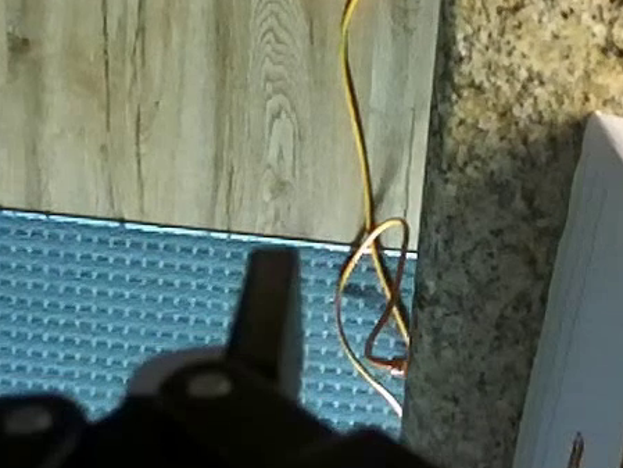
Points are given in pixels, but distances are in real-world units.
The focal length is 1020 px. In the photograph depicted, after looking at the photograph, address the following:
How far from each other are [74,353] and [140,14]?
1.723ft

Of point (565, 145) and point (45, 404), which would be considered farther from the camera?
point (565, 145)

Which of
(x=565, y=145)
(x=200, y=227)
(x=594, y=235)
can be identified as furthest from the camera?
(x=200, y=227)

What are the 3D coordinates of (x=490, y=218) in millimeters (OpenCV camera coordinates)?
(103, -9, 579)

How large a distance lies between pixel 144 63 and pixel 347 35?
0.300 metres

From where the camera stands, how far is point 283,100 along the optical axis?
4.837 feet

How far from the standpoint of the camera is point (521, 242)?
58.0 cm

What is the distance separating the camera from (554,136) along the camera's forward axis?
55.9 cm

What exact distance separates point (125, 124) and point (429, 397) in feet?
3.278

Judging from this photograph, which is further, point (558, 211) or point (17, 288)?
point (17, 288)

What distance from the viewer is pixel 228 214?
5.046ft

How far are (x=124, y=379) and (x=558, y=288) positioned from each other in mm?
1153

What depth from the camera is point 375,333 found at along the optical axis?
1.511 meters

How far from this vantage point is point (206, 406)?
4.49 inches

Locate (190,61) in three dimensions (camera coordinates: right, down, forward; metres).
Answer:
(-0.173, -0.250, 1.482)

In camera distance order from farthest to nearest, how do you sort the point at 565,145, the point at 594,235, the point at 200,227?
the point at 200,227 > the point at 565,145 > the point at 594,235

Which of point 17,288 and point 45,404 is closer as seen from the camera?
point 45,404

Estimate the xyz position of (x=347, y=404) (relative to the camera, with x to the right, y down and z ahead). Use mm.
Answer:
(57, 260, 1568)

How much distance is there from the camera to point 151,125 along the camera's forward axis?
151.7 centimetres

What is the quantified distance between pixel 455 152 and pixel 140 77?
1.002 m

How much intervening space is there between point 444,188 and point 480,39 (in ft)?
0.286

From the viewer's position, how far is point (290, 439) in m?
0.106

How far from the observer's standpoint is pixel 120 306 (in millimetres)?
1566
